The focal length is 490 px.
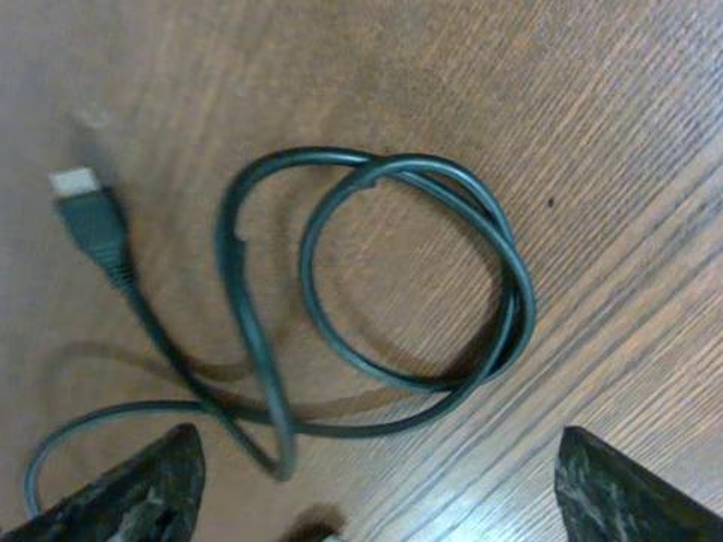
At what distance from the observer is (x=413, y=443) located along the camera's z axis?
8.25 inches

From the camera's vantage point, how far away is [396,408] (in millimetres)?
206

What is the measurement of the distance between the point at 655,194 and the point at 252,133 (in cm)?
14.0

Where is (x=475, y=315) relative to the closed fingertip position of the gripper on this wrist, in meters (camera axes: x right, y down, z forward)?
(0.039, -0.018, 0.086)

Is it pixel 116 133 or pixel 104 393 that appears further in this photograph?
pixel 104 393

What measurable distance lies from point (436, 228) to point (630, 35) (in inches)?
3.25

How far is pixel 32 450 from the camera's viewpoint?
0.286 meters

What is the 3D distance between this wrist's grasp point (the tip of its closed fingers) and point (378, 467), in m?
0.135

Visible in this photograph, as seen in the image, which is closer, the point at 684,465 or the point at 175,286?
the point at 684,465

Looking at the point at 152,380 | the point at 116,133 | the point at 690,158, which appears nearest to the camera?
the point at 690,158

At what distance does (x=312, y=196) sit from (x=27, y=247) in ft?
0.483

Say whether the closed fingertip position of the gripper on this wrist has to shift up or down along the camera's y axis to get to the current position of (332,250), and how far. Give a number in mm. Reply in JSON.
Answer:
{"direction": "up", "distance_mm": 43}

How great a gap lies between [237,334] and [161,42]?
0.118 meters

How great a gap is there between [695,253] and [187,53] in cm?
18.8

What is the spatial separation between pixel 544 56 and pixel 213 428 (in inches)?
8.37

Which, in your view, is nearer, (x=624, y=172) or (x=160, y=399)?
(x=624, y=172)

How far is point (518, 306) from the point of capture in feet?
0.558

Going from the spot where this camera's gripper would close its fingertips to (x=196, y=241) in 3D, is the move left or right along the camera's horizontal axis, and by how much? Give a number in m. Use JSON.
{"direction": "left", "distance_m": 0.072}

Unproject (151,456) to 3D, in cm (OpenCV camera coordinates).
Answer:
(-3.3, 2.9, 7.8)

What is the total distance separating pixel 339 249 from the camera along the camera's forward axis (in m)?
0.188

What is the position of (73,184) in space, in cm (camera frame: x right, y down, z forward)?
(-11.4, -3.4, 19.6)

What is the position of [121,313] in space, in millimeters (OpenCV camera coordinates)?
(-111, 20, 231)

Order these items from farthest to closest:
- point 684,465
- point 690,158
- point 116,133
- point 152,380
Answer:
point 152,380
point 116,133
point 684,465
point 690,158

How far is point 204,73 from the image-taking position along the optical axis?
180 millimetres

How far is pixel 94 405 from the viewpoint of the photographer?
0.847ft

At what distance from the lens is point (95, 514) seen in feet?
0.206

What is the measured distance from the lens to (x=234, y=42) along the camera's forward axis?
173 mm
